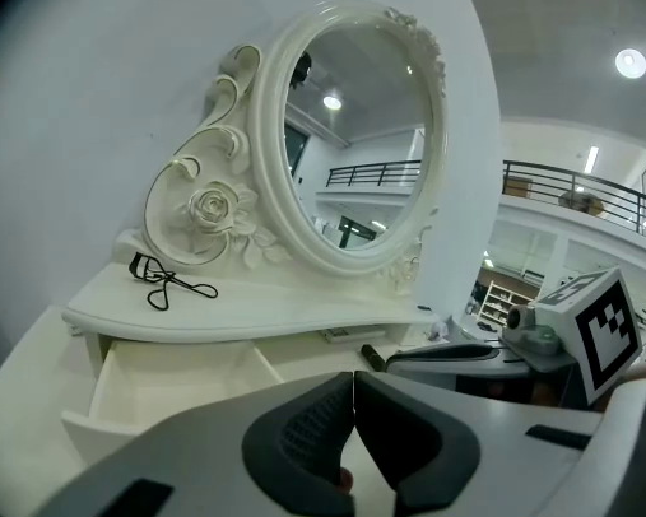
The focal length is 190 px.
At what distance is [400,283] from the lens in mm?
551

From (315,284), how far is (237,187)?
22.1cm

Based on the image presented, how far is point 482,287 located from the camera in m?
4.246

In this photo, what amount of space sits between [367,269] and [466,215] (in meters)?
0.759

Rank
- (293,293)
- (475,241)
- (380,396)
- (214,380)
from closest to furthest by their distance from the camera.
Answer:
(380,396) < (214,380) < (293,293) < (475,241)

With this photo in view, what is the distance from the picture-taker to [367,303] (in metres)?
0.429

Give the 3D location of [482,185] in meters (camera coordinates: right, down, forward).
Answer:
(0.920, -0.466, 0.896)

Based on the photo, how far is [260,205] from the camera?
0.285 meters

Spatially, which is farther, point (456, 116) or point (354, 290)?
point (456, 116)

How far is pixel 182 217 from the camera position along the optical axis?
227mm

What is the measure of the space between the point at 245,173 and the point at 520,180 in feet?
15.285

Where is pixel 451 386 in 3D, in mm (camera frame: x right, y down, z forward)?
(84, 85, 95)

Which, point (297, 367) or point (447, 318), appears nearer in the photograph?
point (297, 367)

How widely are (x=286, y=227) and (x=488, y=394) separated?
0.310m

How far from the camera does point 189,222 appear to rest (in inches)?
9.07

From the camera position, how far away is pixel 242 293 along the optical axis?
264mm

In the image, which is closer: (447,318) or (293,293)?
(293,293)

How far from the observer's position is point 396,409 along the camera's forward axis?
5.9 centimetres

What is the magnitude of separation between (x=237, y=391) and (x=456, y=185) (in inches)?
35.12

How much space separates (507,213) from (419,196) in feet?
12.090

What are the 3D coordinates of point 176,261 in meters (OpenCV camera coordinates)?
(-0.195, 0.000, 0.232)

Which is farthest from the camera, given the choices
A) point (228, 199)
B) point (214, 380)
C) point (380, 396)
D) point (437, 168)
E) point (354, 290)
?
point (437, 168)

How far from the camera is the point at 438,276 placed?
0.762 meters
